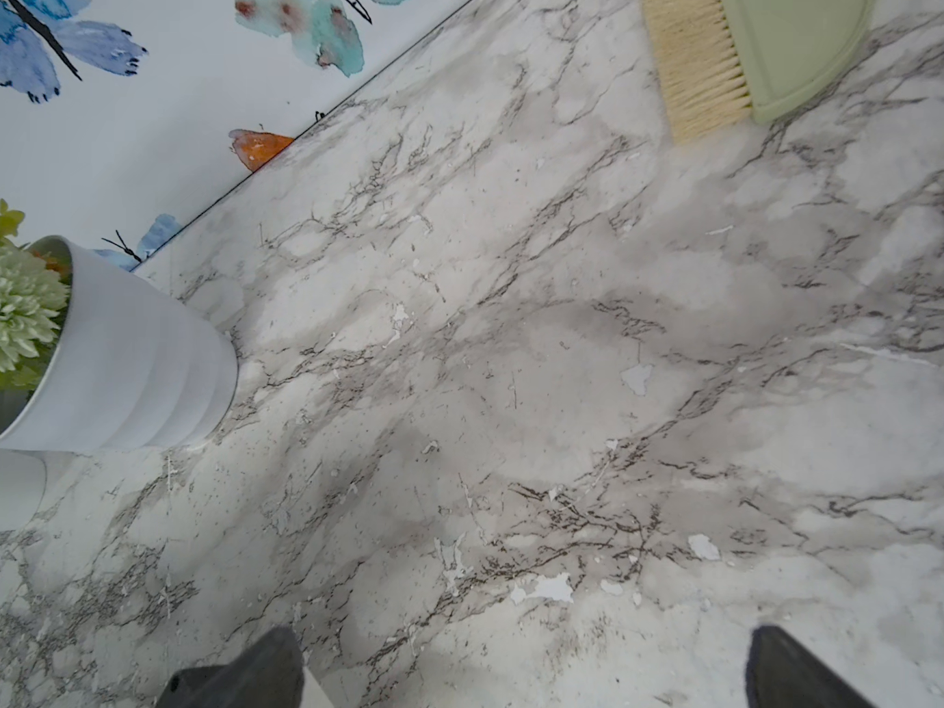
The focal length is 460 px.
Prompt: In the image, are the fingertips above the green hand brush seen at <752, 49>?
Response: no

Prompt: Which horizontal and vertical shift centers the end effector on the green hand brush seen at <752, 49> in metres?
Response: 0.123 m to the right / 0.132 m up

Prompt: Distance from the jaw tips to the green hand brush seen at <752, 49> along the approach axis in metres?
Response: 0.228 m

